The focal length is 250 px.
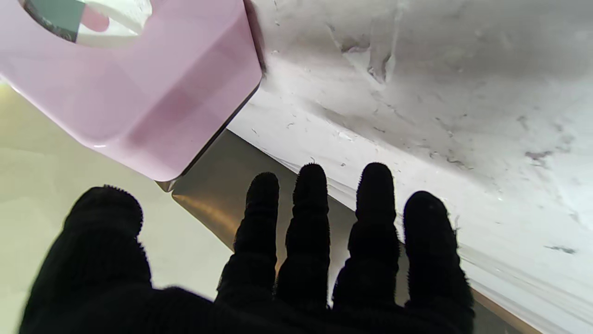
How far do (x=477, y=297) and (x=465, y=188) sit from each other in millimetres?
339

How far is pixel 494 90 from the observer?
9.3cm

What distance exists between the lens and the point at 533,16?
6.8 cm

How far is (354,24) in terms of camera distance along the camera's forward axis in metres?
0.108

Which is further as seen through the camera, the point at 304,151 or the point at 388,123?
the point at 304,151

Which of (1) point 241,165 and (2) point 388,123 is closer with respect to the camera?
(2) point 388,123

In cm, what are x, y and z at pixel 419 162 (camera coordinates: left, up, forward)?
(-8.5, 0.6, 17.0)

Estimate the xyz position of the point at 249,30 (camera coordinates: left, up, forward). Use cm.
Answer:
(2.7, 8.6, 15.4)

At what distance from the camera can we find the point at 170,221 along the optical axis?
1.718 ft

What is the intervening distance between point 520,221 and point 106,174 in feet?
2.351

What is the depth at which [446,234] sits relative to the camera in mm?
92

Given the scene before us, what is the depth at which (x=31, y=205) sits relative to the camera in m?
0.572

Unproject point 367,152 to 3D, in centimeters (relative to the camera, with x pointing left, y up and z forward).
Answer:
(-6.1, 1.5, 20.9)

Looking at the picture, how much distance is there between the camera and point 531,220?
0.145 metres

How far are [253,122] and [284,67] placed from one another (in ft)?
0.654

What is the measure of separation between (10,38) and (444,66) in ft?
0.636

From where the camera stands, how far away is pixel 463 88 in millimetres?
100

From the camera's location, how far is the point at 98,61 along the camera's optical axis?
12.2 cm

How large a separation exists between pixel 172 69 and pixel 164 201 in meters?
0.481

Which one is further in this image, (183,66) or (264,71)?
(264,71)

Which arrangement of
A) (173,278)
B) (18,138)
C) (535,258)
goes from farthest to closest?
(18,138), (173,278), (535,258)

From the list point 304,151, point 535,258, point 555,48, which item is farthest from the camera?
point 304,151
